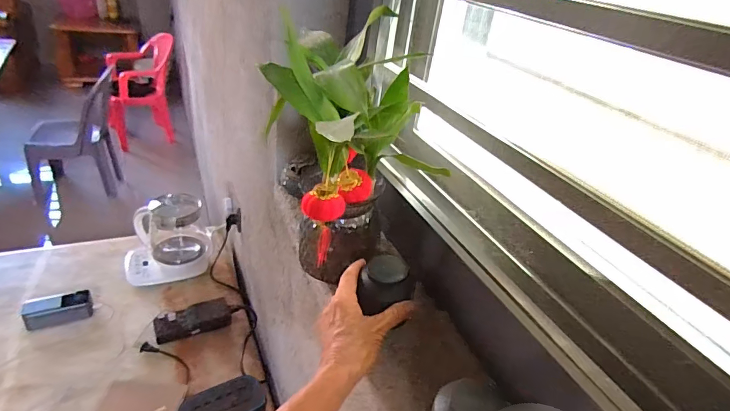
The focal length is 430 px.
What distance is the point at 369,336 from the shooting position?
16.20 inches

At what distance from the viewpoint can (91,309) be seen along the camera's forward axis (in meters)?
1.031

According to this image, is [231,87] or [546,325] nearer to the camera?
[546,325]

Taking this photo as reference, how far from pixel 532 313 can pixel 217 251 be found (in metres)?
1.093

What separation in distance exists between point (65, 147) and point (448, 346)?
2.314m

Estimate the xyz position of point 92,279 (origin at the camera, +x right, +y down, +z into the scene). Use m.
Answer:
(-0.716, 0.194, 1.152)

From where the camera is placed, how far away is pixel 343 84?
409 mm

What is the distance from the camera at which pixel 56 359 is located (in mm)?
933

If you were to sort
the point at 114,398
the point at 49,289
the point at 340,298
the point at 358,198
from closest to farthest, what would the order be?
the point at 340,298 < the point at 358,198 < the point at 114,398 < the point at 49,289

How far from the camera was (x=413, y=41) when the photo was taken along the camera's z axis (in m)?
0.586

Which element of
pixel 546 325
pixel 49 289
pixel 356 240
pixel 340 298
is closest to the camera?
pixel 546 325

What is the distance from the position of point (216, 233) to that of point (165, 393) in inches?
20.76

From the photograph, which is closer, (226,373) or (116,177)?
(226,373)

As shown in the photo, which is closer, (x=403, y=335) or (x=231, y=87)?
(x=403, y=335)

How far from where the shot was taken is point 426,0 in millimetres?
561

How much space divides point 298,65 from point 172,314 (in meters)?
0.831

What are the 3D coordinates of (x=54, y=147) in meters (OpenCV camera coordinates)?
(-1.469, -0.277, 2.075)

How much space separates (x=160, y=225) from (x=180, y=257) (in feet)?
0.345

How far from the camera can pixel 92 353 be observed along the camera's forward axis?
952 mm

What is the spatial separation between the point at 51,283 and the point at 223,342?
1.548ft

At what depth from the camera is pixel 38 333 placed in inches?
38.36

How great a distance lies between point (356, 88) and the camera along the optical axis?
0.396 m

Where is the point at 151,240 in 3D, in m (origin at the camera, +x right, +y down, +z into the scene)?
(-0.581, 0.096, 1.191)
